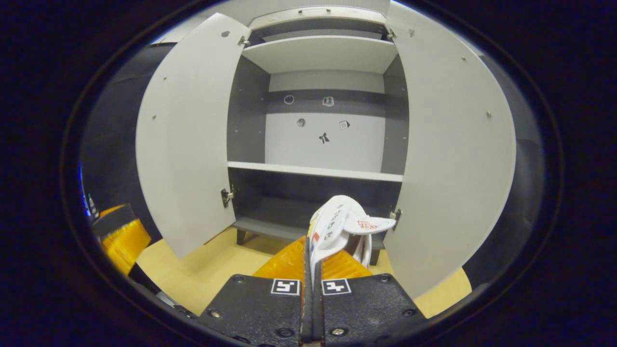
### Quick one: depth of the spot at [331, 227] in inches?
5

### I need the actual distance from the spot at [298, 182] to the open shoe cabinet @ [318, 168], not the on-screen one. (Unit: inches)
12

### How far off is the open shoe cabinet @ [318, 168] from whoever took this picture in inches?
13

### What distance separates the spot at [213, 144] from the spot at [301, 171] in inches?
9

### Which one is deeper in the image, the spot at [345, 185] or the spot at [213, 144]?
spot at [345, 185]

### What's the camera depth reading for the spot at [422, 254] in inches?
7

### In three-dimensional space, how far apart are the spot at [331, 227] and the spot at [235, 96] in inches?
19

